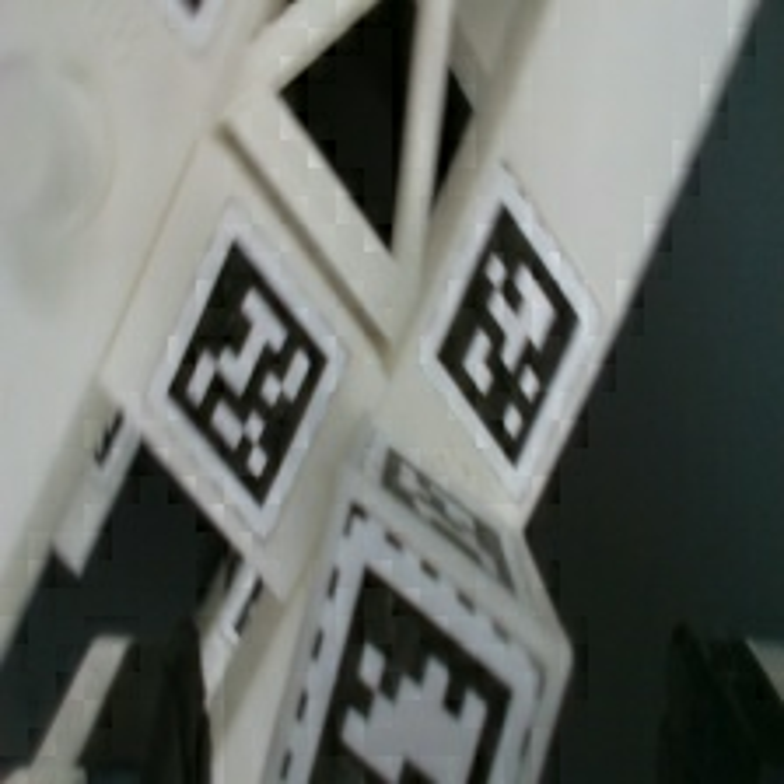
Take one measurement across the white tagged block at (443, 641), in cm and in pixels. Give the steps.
Physical span ≈ 3.3 cm
Edge pixels: (308, 607), (565, 673)
Span in pixels = √((565 − 308)² + (673 − 607)²) = 265 px
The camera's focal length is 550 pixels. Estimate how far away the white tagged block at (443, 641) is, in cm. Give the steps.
Distance = focal length × physical span ÷ span in pixels = 550 × 3.3 ÷ 265 = 6.8 cm
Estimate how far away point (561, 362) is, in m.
0.108
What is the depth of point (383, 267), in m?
0.108
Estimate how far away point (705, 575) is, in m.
0.224
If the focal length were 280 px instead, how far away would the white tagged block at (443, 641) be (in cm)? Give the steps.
Distance = focal length × physical span ÷ span in pixels = 280 × 3.3 ÷ 265 = 3.5 cm
